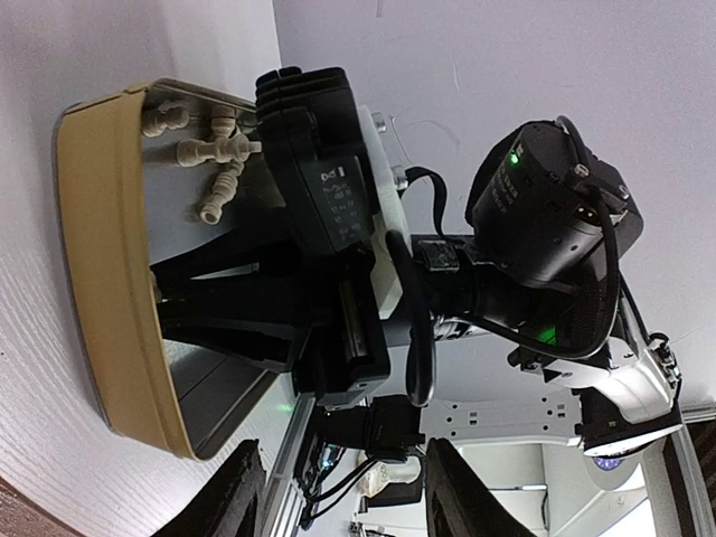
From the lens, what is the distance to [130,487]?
0.172m

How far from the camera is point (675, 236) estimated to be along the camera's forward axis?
16.66 inches

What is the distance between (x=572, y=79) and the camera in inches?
13.94

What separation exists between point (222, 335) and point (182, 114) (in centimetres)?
12.2

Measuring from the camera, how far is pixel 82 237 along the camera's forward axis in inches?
5.40

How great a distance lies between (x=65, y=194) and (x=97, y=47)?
8.0 centimetres

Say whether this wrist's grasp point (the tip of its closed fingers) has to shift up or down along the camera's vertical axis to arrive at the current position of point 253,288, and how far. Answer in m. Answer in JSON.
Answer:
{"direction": "up", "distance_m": 0.043}

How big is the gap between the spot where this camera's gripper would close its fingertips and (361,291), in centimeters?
7.0

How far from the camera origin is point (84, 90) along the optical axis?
142 millimetres

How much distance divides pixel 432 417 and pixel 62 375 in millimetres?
408

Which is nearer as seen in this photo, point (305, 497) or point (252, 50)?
point (252, 50)

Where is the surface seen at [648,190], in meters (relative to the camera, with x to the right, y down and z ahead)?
(0.409, -0.097, 0.401)

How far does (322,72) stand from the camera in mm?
89

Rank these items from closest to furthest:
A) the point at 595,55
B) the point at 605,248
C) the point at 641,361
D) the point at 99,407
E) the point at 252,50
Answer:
1. the point at 605,248
2. the point at 99,407
3. the point at 641,361
4. the point at 252,50
5. the point at 595,55

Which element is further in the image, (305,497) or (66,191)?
(305,497)

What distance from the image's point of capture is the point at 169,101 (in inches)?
6.23

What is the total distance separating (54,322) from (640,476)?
3.478m

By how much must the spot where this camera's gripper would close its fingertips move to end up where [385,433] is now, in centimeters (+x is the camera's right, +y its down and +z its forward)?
(4.7, 16.1, 34.9)

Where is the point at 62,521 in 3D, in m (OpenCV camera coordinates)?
(-0.121, 0.110, 0.103)

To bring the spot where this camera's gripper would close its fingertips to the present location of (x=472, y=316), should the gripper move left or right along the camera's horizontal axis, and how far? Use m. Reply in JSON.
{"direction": "right", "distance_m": 0.061}

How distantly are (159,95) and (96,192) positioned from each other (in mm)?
50

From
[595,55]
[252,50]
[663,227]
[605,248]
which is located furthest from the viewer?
[663,227]

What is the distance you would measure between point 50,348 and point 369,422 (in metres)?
0.404

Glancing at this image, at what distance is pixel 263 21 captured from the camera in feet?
1.046

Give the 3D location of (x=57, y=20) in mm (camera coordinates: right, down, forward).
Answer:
(-134, -112, 116)

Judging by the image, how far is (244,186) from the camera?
11.42 inches

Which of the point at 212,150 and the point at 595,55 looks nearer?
the point at 212,150
